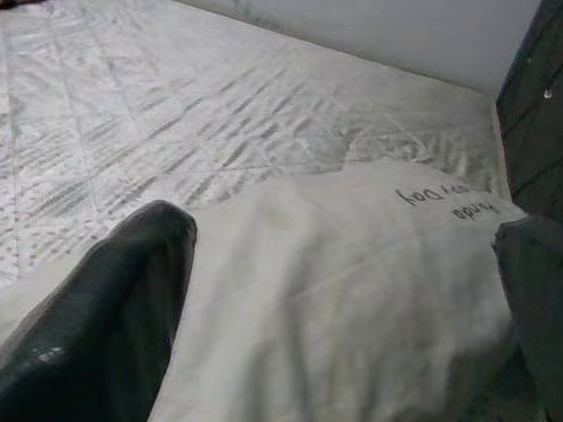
<question>Estimate the camera's range to the spot at (469,226). (in millimetres)</question>
<answer>472</answer>
<question>What distance separates the spot at (77,227) from the camera, in millimetres?</question>
<answer>609</answer>
<question>How far is it from the spot at (469,226) over to the spot at (77,227), in millimetres?</question>
<answer>477</answer>
<question>Camera-to-spot at (278,372) range, in millimetres?</question>
<answer>304</answer>
<question>How much distance separates the camera from the spot at (244,288), in millimetres?</question>
<answer>352</answer>
<question>how far away is the spot at (172,222) from the camera in this shot
(in millimetres)</question>
<answer>89</answer>
<question>the depth at the spot at (370,115), in millimetres?</question>
<answer>1041</answer>
